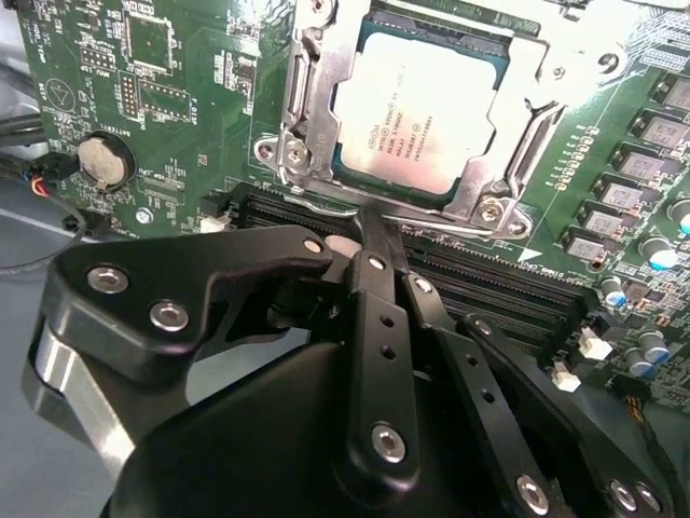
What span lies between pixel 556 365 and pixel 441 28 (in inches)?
5.16

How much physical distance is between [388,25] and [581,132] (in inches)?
2.64

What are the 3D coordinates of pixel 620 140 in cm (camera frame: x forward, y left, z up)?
(12.9, -8.5, 3.5)

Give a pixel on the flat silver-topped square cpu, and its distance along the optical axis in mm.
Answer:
(417,108), 130 mm

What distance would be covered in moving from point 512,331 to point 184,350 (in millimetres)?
144

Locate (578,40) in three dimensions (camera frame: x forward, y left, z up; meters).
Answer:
(0.115, -0.064, 0.059)

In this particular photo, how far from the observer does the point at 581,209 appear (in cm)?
14.3

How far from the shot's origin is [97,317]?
63mm

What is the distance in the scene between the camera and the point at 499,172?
0.14 meters

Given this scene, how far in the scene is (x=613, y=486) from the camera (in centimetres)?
7.8

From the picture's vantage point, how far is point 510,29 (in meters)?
0.12

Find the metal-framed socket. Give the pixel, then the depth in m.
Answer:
[305,139], 0.147 m

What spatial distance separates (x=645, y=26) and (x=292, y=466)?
5.35 inches

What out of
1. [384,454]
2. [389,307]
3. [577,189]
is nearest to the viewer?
[384,454]

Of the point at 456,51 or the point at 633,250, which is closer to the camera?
the point at 456,51

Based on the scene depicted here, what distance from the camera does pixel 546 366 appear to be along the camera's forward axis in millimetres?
172

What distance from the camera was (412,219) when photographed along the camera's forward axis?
15.9 centimetres

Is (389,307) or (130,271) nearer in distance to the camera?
(130,271)

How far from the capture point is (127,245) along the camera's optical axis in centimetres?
7.9
